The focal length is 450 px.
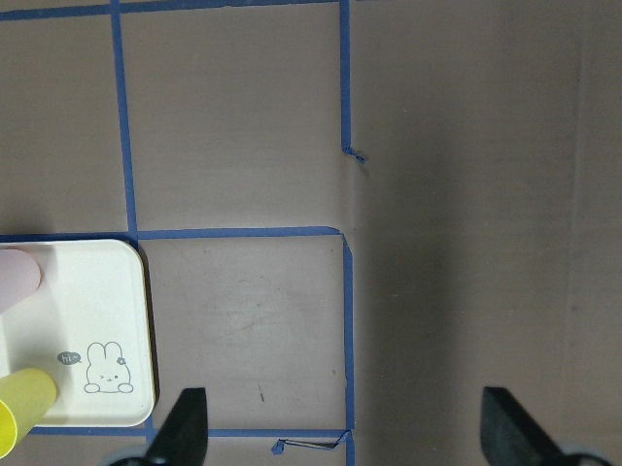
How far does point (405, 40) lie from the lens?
461mm

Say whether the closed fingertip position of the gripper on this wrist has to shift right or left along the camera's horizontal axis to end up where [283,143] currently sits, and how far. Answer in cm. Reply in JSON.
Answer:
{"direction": "left", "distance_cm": 4.5}

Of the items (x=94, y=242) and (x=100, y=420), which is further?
(x=100, y=420)

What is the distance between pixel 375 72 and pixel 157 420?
1.543 ft

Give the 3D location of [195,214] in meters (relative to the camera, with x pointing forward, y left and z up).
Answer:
(0.501, 0.131, 0.023)

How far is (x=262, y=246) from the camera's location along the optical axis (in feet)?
1.645

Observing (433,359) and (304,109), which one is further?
(433,359)

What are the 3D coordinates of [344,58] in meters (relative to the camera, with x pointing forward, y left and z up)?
(0.467, -0.032, 0.183)

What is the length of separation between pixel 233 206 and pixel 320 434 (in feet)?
0.936

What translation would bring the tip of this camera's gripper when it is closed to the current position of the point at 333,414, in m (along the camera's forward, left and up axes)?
(0.365, -0.011, -0.152)

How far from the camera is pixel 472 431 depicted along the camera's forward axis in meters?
0.519

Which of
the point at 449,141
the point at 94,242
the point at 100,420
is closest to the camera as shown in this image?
the point at 449,141

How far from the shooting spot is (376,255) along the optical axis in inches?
19.51

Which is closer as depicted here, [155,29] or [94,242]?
[155,29]

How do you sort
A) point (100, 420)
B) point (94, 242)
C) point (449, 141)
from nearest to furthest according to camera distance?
point (449, 141) → point (94, 242) → point (100, 420)

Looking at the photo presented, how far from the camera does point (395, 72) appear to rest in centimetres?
46.6

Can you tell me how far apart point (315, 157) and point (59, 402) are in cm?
42.2

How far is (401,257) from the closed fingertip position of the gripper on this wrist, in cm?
34.6

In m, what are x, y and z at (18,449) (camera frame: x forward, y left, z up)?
(0.554, 0.365, -0.266)

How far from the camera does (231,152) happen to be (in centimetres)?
48.8

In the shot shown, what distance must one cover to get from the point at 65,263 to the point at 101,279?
4.5cm

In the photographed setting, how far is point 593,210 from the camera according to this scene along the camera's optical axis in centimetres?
47.5

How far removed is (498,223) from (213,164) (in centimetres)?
31.4

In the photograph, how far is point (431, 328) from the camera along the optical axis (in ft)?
1.653

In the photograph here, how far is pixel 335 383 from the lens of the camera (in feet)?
1.706

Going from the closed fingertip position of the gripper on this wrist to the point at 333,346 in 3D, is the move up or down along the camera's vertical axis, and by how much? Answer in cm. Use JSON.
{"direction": "down", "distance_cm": 6.9}

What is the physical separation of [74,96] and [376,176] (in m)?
0.339
